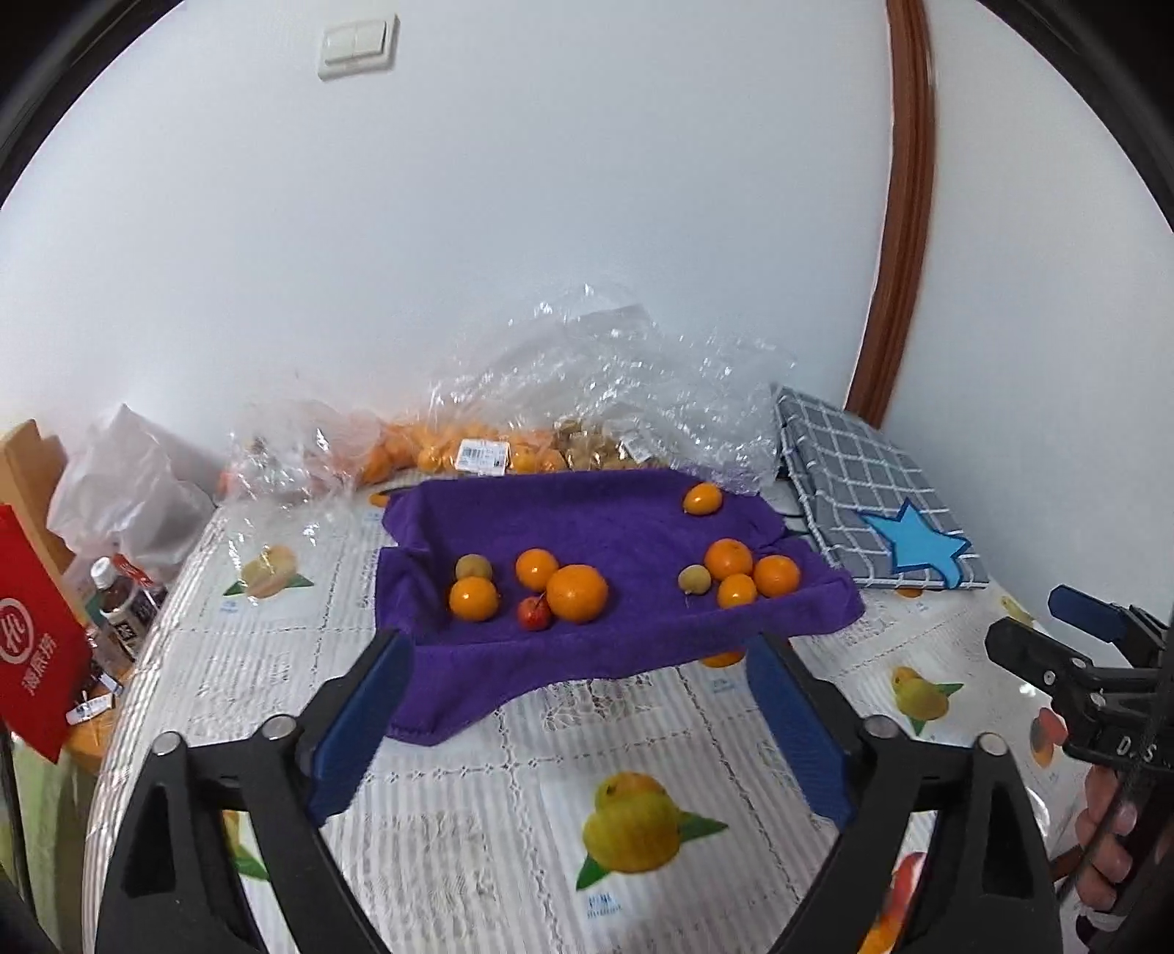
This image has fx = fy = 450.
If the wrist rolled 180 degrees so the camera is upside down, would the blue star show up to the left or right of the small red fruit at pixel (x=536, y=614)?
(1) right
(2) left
2
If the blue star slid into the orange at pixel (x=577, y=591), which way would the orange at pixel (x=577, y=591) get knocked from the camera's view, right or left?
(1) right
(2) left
2
